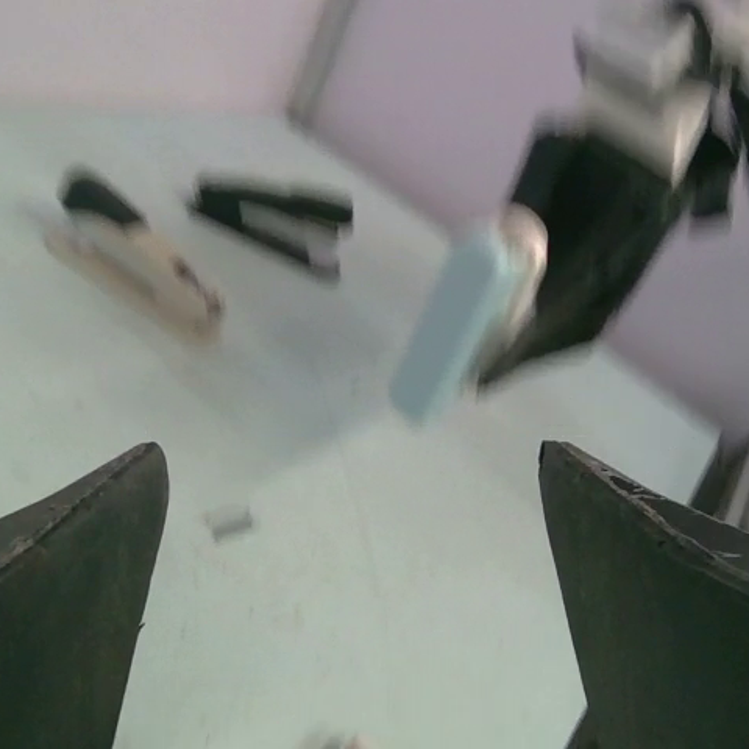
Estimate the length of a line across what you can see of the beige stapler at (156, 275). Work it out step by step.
Real span ~ 14.9 cm
Edge pixels: (59, 203), (220, 323)
Span in the image = sqrt((220 - 59)**2 + (323 - 203)**2) = 201 px
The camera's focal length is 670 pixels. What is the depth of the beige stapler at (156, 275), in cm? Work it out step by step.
Distance = focal length * real span / span in the image = 670 * 14.9 / 201 = 49.7 cm
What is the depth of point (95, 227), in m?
0.48
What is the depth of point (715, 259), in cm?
72.2
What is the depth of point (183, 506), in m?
0.37
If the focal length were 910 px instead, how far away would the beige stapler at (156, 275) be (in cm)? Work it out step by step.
Distance = focal length * real span / span in the image = 910 * 14.9 / 201 = 67.5 cm
